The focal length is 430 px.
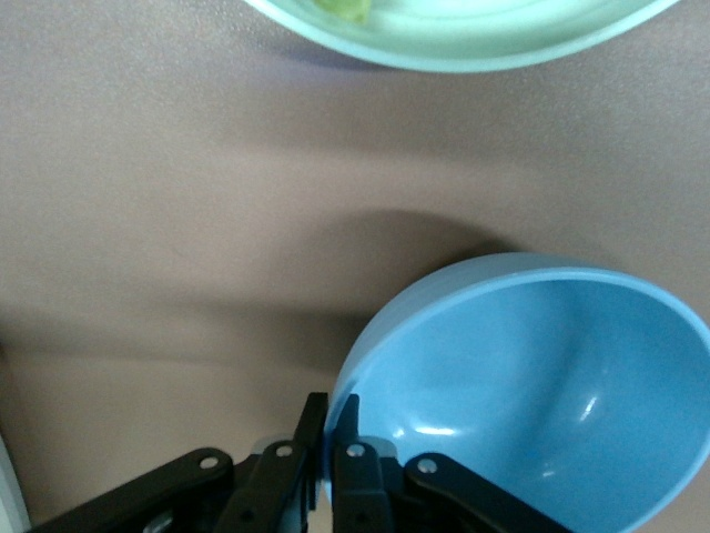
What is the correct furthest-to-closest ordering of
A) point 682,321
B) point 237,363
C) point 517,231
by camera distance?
point 237,363 > point 517,231 > point 682,321

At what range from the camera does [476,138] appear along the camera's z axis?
151 mm

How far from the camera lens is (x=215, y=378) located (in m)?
0.20

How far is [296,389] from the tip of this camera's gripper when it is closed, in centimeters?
4.3

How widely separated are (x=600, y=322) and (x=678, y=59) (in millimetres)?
95

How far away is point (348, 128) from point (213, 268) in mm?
77

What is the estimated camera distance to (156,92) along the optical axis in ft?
0.47

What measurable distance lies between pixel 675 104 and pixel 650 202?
3.5cm

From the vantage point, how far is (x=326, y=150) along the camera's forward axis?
15.3 cm

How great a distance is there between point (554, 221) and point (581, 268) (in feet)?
0.15

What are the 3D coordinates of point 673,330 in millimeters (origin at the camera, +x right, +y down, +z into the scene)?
(106, 20, 143)

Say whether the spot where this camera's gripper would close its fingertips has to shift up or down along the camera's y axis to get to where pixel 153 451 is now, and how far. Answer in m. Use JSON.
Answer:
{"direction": "down", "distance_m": 0.031}

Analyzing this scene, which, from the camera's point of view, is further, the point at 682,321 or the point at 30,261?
the point at 30,261

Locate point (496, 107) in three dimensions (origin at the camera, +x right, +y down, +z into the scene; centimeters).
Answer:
(4.7, -5.6, 14.6)

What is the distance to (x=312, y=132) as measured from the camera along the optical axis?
0.15m

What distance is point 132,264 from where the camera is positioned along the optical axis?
17.2cm

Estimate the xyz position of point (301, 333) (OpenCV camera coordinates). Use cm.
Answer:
(-2.5, 2.7, 18.8)

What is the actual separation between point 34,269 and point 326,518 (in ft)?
0.64

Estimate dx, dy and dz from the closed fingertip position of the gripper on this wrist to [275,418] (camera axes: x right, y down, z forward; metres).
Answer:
(-0.030, 0.010, 0.046)

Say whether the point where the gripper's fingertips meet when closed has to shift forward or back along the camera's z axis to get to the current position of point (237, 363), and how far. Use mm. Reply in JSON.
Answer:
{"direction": "forward", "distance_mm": 31}

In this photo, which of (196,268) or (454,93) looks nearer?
(454,93)

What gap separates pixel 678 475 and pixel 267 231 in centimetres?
17.4

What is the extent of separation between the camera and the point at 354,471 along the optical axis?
10.8cm

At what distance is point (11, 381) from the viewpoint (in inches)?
7.83

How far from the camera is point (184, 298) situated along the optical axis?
0.588 feet

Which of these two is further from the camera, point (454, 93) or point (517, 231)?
point (517, 231)

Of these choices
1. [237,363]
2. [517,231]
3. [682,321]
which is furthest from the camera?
[237,363]
